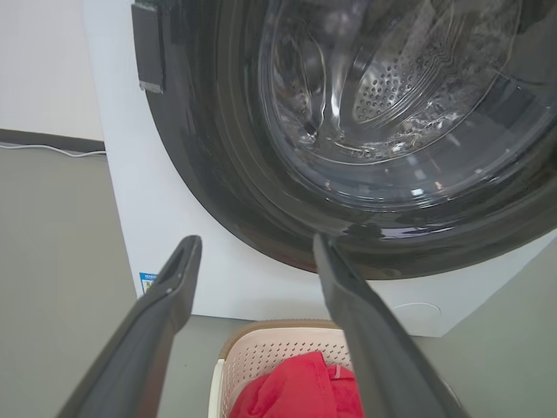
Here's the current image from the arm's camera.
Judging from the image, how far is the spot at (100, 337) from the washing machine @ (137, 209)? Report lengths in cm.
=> approx. 29.7 cm
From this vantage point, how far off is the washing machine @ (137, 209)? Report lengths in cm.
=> approx. 40.2 cm
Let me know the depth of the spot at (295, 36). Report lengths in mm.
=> approx. 291 mm
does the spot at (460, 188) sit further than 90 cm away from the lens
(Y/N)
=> N
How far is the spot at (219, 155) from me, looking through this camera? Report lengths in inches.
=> approx. 12.8 in
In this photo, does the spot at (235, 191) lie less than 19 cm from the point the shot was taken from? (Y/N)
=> N
